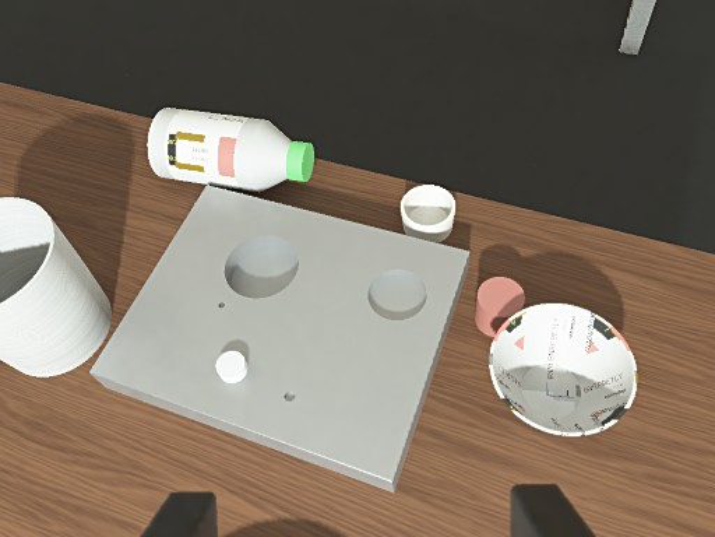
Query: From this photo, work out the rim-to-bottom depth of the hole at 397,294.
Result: 0.7 centimetres
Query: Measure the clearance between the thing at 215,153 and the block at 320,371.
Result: 0.6 centimetres
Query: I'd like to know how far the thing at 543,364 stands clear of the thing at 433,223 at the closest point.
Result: 9.5 centimetres
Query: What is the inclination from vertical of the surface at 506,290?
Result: 90 deg
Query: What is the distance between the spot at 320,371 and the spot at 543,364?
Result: 14.5 centimetres
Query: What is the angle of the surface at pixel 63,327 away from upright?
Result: 3 deg
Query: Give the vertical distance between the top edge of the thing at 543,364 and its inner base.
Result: 3.8 centimetres
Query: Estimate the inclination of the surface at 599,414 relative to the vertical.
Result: 30 deg
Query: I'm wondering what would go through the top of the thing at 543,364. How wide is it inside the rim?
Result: 8.0 centimetres
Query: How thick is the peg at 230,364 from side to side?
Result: 1.8 centimetres
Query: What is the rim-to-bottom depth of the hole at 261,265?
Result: 1.8 centimetres
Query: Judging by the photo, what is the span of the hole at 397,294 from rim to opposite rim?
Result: 4.0 centimetres
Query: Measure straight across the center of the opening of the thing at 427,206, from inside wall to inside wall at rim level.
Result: 3.6 centimetres
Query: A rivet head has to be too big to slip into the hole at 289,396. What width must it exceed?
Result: 0.7 centimetres
